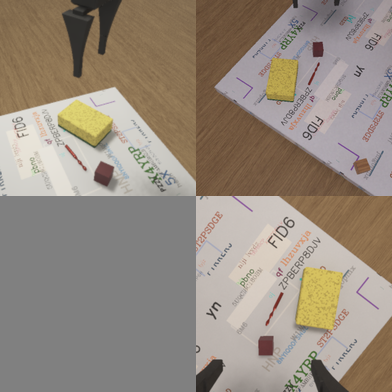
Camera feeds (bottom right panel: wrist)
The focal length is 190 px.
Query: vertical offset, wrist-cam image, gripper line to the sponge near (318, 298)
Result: 4cm up
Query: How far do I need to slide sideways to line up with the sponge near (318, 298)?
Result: 8cm to the right
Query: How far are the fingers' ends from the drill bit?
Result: 23cm
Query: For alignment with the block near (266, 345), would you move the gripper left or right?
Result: left
